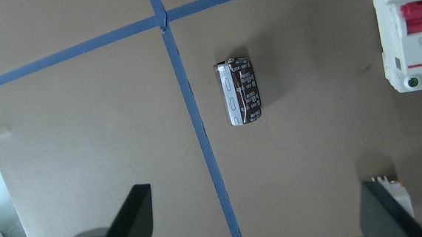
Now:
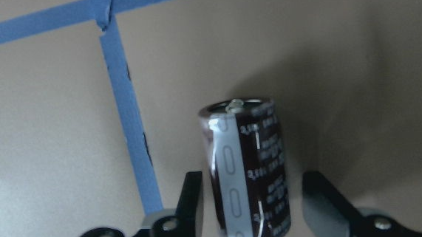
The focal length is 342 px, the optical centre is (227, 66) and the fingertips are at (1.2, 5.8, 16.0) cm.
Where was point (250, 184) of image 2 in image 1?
[237, 94]
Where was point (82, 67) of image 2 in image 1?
[154, 50]
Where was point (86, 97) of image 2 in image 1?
[157, 65]
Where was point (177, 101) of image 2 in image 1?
[203, 62]
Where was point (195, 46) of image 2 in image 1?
[209, 34]
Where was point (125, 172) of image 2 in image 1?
[179, 101]
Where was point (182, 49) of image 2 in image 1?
[203, 37]
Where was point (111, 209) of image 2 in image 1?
[174, 122]
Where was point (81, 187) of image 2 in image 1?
[158, 112]
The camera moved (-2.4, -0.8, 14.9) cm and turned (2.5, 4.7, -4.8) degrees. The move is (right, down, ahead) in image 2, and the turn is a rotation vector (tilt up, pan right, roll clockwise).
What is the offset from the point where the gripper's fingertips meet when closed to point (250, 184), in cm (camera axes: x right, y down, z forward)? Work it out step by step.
Match in image 1: (237, 94)
Lens distortion: small
Without the rotation = (237, 94) rotated by (-2.5, -4.7, 4.8) degrees = (206, 109)
Parallax in y = 109 - 184 = -75 px
Pixels from centre = 109 - 66 = 43 px
Depth = (focal length × move down - pixels from centre × move ahead) / parallax = (342 × (-0.8) - 43 × 14.9) / (-75) = (-273.6 - 640.7) / (-75) = -914.3 / (-75) = 12.2 cm
Right of the camera = (x - centre x) × depth / focal length = (250 - 227) × 12.2 / 342 = 0.8 cm
Down from the camera = (y - centre y) × depth / focal length = (184 - 66) × 12.2 / 342 = 4.2 cm
Offset = (right, down, depth) - fingertips = (0.8, 4.2, 12.2) - (1.2, 5.8, 16.0) = (-0.4, -1.6, -3.8) cm
If I closed now, would that point be between the fingertips? no
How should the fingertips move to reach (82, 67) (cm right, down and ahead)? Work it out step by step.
Match in image 1: (154, 50)
Lens distortion: small
Without the rotation = (154, 50) rotated by (-2.5, -4.7, 4.8) degrees = (125, 57)
Parallax in x = 125 - 82 = 43 px
Pixels from centre = 125 - 227 = -102 px
Depth = (focal length × move right - pixels from centre × move ahead) / parallax = (342 × (-2.4) - (-102) × 14.9) / 43 = (-820.8 - (-1519.8)) / 43 = 699 / 43 = 16.3 cm
Right of the camera = (x - centre x) × depth / focal length = (82 - 227) × 16.3 / 342 = -6.9 cm
Down from the camera = (y - centre y) × depth / focal length = (67 - 66) × 16.3 / 342 = 0.0 cm
Offset = (right, down, depth) - fingertips = (-6.9, 0.0, 16.3) - (1.2, 5.8, 16.0) = (-8.1, -5.8, 0.3) cm
If I closed now, would that point be between the fingertips? no
